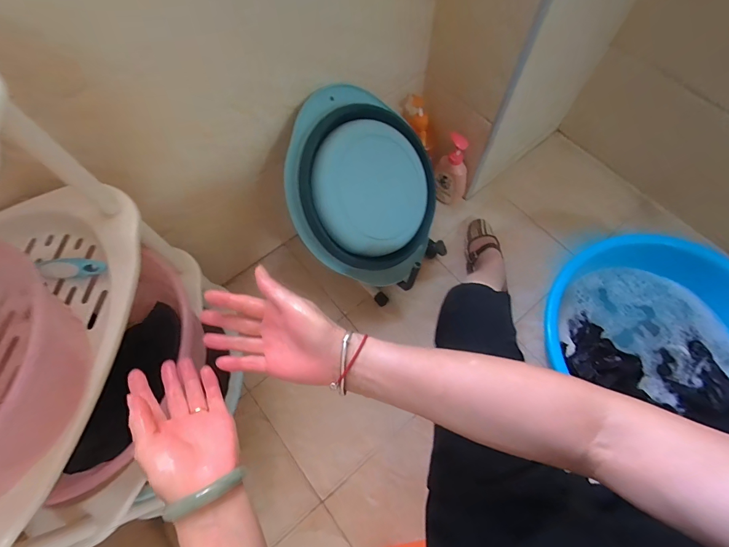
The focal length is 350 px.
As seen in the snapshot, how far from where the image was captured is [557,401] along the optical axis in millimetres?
272

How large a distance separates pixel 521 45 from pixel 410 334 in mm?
653

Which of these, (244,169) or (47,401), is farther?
(244,169)

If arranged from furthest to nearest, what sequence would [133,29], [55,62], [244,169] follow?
[244,169]
[133,29]
[55,62]

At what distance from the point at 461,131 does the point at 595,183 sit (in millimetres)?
510

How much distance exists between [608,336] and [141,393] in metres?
0.91

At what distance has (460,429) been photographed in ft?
0.99

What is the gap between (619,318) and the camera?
858mm

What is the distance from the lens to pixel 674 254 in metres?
0.82

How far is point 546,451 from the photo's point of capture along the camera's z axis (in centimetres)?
27.5

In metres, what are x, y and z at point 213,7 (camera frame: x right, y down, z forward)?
(-0.233, -0.410, 0.547)

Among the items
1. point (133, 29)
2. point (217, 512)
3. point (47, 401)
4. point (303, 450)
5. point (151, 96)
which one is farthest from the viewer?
point (303, 450)

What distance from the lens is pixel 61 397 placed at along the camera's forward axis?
381mm

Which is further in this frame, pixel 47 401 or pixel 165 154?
pixel 165 154

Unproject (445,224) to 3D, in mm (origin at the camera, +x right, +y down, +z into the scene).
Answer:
(230, -139, 1009)

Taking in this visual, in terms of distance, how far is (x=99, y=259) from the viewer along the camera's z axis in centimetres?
48.7

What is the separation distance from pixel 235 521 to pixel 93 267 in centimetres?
37.7

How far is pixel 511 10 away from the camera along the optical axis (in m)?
0.61

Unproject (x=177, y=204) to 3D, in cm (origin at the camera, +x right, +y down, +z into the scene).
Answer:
(-36.5, -13.5, 69.0)

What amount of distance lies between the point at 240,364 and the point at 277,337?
2.08 inches

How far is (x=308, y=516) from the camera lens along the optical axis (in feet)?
2.48

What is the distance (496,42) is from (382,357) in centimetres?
66.2

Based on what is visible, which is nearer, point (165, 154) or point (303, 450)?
point (165, 154)
